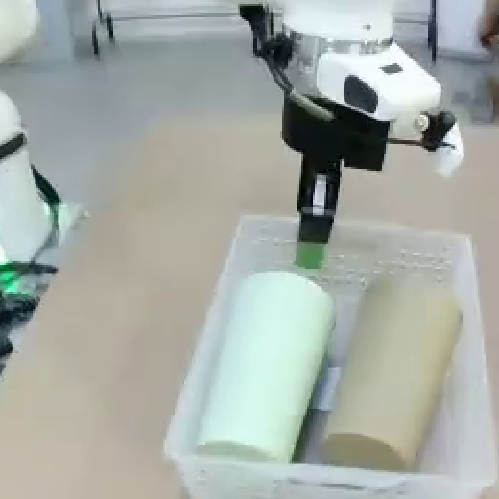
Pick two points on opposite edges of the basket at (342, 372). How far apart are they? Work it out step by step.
Actual span ≈ 21.1 cm
Endpoints: (192, 357), (487, 388)
Apparent span = √((487 − 192)² + (388 − 357)²) = 297 px
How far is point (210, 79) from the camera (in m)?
3.326
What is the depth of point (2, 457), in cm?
53.4
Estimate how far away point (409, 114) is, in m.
0.472
